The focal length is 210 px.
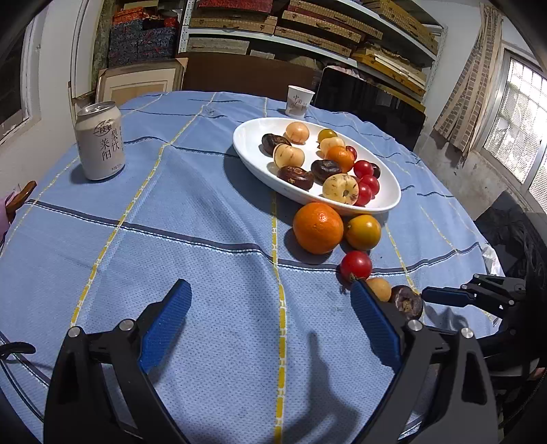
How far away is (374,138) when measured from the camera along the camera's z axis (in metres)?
0.57

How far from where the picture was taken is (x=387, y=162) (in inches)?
17.19

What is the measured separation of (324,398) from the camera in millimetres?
101

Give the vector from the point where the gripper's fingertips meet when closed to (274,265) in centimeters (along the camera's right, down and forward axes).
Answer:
(0.4, -0.1, 4.3)

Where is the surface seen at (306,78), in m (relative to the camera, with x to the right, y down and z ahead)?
(0.237, -0.966, 1.123)

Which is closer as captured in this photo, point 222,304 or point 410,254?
point 222,304

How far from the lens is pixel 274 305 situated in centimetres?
14.3

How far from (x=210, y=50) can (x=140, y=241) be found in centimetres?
140.0

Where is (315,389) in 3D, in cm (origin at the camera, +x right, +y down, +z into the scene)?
(3.0, 10.8, 10.6)

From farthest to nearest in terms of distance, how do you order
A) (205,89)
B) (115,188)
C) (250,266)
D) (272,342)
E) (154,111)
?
(205,89) → (154,111) → (115,188) → (250,266) → (272,342)

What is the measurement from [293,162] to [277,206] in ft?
0.20

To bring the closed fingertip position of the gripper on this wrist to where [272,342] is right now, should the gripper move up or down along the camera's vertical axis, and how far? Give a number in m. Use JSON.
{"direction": "down", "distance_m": 0.044}

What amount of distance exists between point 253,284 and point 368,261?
100 mm

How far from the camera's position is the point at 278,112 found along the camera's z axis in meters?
0.52

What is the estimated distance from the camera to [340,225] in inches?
7.08

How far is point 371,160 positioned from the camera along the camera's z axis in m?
0.34

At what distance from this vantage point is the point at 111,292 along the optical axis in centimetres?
11.8

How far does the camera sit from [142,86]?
914mm

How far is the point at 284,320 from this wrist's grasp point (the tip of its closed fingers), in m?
0.04

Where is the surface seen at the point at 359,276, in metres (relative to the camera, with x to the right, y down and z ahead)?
(0.075, 0.043, 0.162)

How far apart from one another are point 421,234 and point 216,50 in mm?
1443

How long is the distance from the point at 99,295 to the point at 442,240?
1.470ft

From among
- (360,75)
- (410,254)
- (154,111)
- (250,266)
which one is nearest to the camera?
(250,266)

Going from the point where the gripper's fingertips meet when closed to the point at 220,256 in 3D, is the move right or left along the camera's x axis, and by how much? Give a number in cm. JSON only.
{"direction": "left", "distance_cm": 4.1}

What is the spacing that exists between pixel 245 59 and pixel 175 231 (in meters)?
1.33

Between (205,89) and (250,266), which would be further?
(205,89)

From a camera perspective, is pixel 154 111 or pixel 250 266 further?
pixel 154 111
